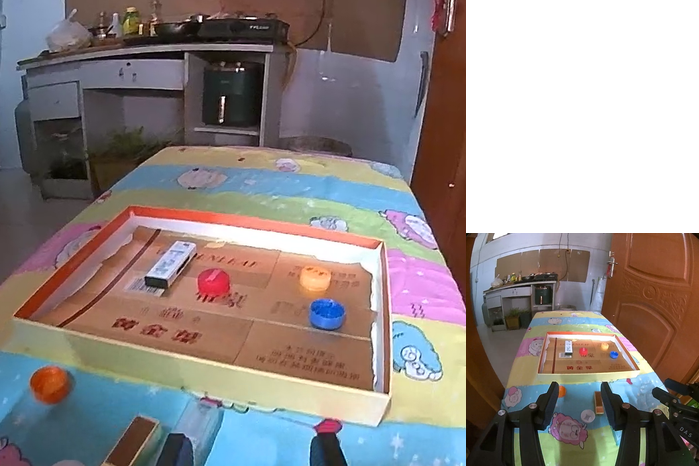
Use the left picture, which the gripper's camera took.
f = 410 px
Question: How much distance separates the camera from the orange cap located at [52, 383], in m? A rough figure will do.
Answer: about 0.27 m

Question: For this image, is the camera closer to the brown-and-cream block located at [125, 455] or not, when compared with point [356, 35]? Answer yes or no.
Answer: yes

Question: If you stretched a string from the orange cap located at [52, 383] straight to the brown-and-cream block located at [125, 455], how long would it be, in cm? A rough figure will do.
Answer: about 9 cm

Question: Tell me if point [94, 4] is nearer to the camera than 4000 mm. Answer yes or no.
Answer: yes

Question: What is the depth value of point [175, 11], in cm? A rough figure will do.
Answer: about 196 cm

